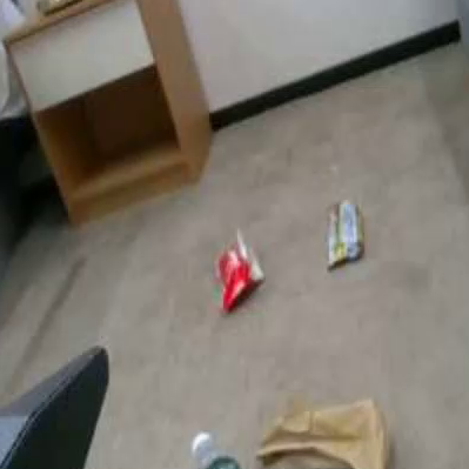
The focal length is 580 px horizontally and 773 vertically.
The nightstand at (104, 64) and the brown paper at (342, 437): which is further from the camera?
My answer is the nightstand.
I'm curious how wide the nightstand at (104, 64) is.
Just about 48.0 cm.
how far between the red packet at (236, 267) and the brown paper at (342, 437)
My estimate is 46.9 cm.
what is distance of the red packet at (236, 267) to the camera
Roughly 114.5 cm from the viewpoint.
